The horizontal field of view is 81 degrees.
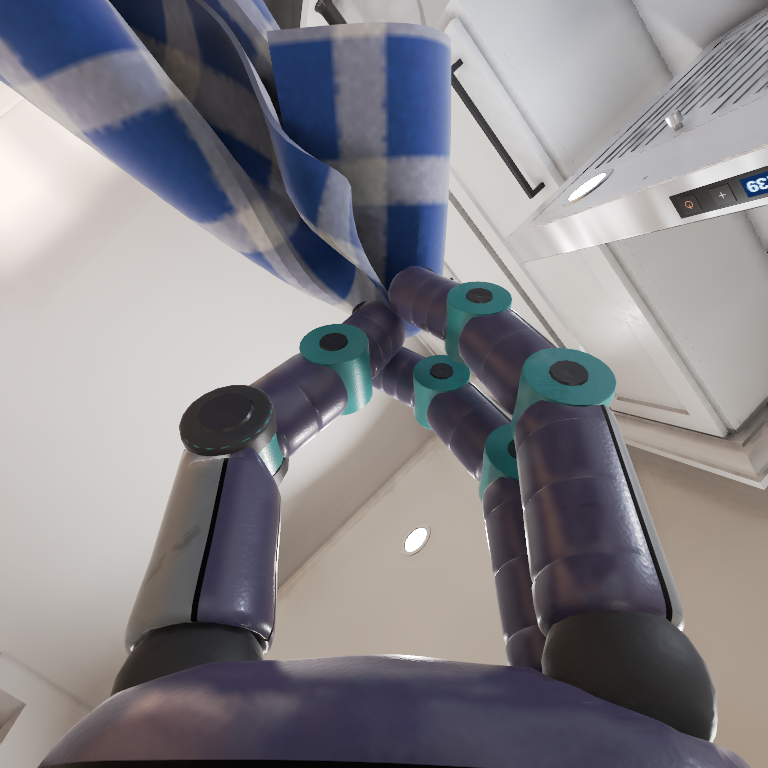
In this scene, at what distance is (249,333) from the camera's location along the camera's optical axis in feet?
7.718

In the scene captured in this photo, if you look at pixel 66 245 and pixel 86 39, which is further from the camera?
pixel 66 245

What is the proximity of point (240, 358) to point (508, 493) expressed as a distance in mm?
2409

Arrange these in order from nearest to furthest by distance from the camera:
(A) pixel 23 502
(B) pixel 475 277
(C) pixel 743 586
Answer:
(C) pixel 743 586 < (B) pixel 475 277 < (A) pixel 23 502

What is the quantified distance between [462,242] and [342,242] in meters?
1.282

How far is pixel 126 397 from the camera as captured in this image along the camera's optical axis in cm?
224.6

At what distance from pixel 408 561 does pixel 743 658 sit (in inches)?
47.55

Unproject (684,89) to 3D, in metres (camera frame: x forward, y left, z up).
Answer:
(0.652, -0.435, 0.426)

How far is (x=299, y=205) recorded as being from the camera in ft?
0.317

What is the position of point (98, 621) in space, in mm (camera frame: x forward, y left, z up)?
(2350, 1488, -1238)

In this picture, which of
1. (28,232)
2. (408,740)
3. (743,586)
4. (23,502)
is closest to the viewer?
(408,740)

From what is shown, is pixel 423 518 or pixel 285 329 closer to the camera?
pixel 423 518

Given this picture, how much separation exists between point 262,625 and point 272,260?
0.081 meters

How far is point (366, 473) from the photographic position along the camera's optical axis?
2614 millimetres

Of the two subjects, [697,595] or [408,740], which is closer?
[408,740]

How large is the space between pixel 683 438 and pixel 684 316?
1.146 ft

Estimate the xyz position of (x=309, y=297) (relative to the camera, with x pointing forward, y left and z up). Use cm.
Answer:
(240.5, 39.7, 46.1)

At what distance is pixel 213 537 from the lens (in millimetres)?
64

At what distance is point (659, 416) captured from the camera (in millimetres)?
1157

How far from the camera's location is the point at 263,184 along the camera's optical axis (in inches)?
4.58

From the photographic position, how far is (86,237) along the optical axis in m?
2.115

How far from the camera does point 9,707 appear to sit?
214.7cm

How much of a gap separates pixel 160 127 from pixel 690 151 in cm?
52.2
